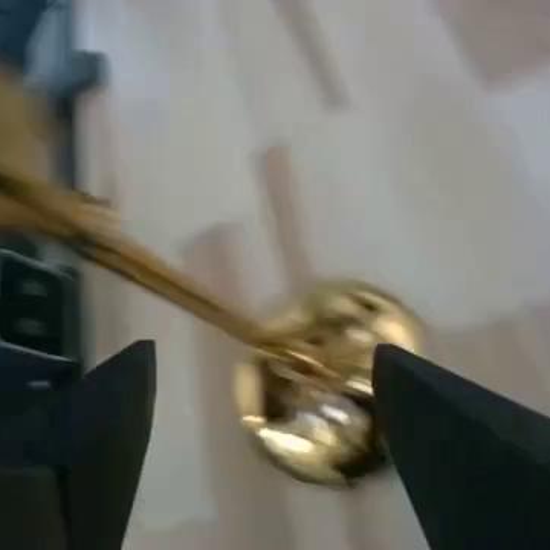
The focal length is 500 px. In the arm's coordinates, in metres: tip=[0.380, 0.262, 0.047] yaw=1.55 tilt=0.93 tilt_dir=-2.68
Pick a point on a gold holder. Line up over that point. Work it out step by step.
Gold holder: pixel (304, 373)
Going straight down, the gripper lands at: (349, 404)
Error right in the picture ≈ -0.013 m
Error up in the picture ≈ 0.012 m
Picture right, in the arm's axes = (cos(yaw), sin(yaw)) = (cos(1.55), sin(1.55)) = (0.021, 1.000)
Picture up, in the arm's axes = (-sin(yaw), cos(yaw)) = (-1.000, 0.021)
Move = error right * picture right + error up * picture up = -0.013 * (0.021, 1.000) + 0.012 * (-1.000, 0.021) = (-0.012, -0.013) m
Target = tip + move = (0.380, 0.262) + (-0.012, -0.013) = (0.368, 0.249) m
Length of the move = sqrt((-0.012)^2 + (-0.013)^2) = 0.018 m
Lined up before moving (within 0.02 m)? 0.018 < 0.02, so yes
